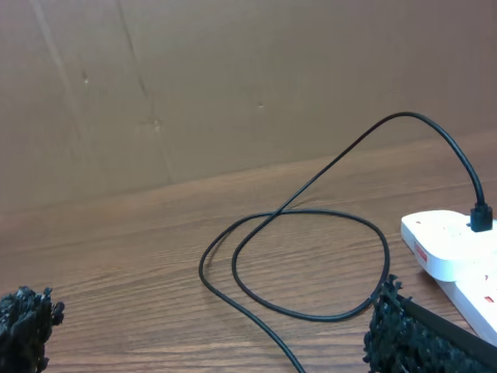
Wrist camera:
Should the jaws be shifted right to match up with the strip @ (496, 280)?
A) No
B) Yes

B) Yes

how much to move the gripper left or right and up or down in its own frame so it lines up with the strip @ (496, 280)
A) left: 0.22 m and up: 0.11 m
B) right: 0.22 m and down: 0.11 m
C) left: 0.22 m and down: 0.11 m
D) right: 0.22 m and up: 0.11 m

B) right: 0.22 m and down: 0.11 m

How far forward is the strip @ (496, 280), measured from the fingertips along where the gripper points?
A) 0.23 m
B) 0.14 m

B) 0.14 m

